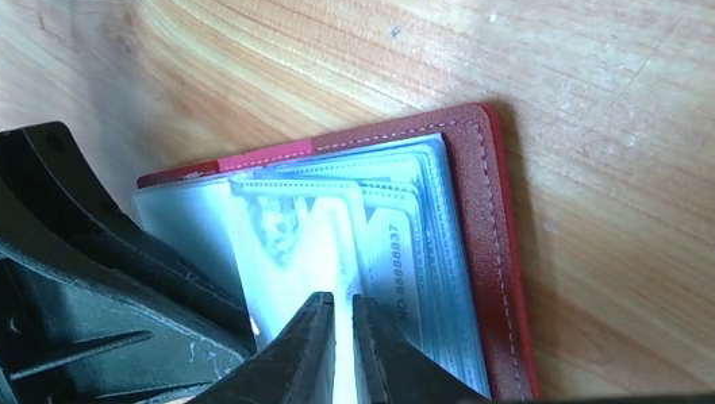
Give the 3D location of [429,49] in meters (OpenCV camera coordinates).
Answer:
(0.016, -0.034, 0.132)

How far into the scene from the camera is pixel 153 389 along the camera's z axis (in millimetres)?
187

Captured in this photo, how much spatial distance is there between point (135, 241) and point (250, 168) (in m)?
0.058

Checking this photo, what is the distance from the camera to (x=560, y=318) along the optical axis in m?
0.126

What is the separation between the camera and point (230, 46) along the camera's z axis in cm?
17.9

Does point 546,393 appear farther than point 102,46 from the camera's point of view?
No

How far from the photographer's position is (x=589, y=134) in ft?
0.370

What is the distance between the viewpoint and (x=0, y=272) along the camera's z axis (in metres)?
0.185

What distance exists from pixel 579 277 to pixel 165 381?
13.4 cm

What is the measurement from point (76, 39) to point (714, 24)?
0.771 ft

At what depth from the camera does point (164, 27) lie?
200 millimetres

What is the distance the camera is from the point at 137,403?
0.188m

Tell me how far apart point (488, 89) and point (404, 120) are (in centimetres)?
2.2

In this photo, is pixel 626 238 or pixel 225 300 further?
pixel 225 300

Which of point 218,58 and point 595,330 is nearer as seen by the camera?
point 595,330

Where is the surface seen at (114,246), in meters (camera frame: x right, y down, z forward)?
(-0.084, 0.016, 0.198)

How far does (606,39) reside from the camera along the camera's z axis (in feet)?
0.352

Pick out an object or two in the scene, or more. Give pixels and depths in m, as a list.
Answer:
- credit cards (400, 266): 0.143 m
